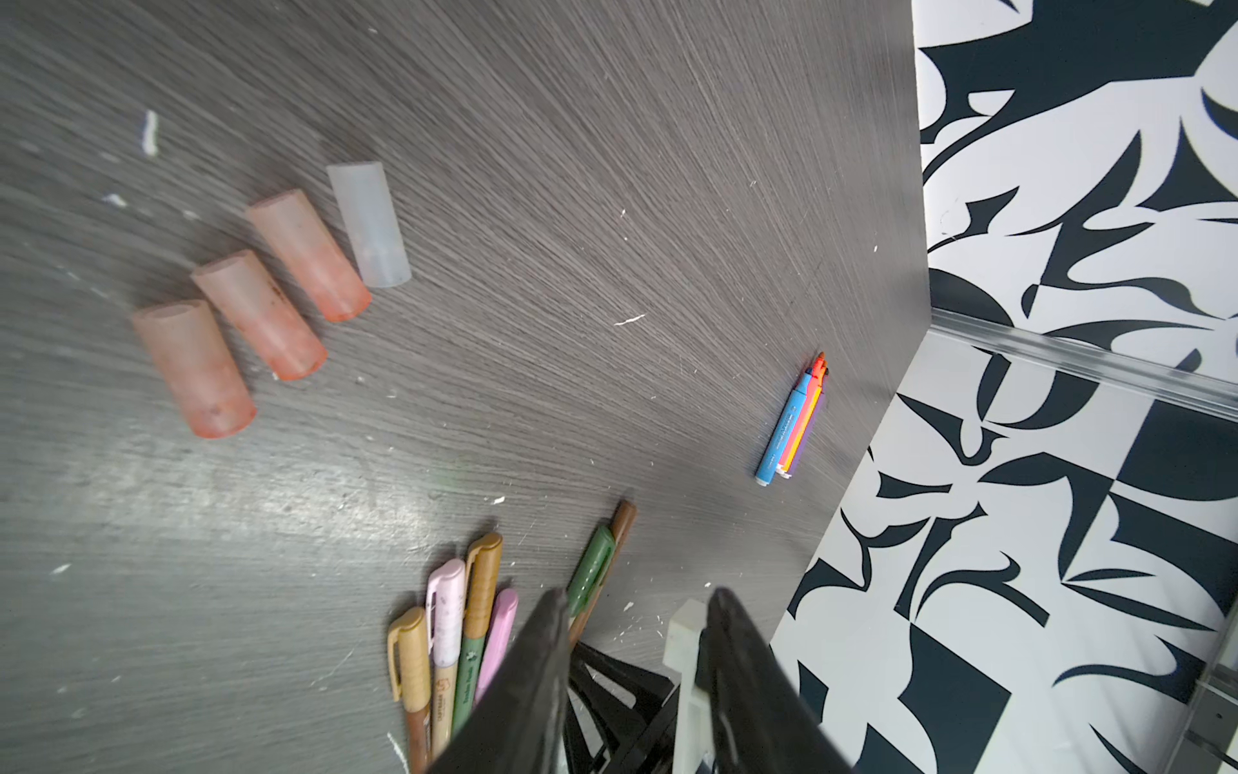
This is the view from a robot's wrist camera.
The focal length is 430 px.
* **the pen cap seen at (305, 254) width (real):** 1.6 centimetres
* **the pen cap seen at (305, 254) distance from lens:** 13.0 centimetres
